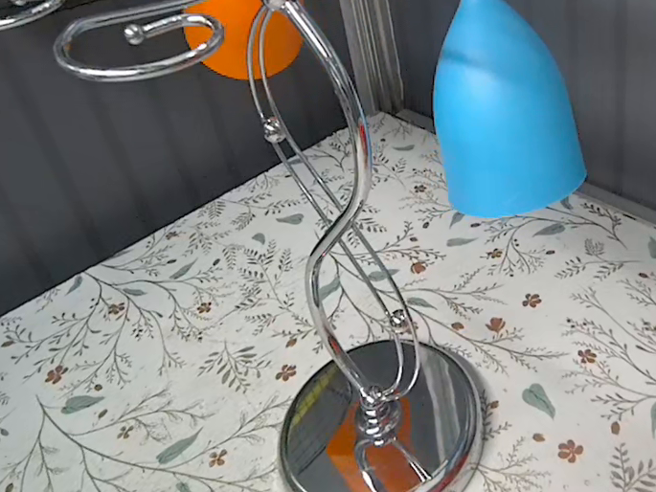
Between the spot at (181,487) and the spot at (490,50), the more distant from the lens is the spot at (181,487).
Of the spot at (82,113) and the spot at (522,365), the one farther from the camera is the spot at (82,113).
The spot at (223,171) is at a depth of 84.1 cm.
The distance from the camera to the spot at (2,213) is 72.9 cm.
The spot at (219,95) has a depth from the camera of 80.0 cm.
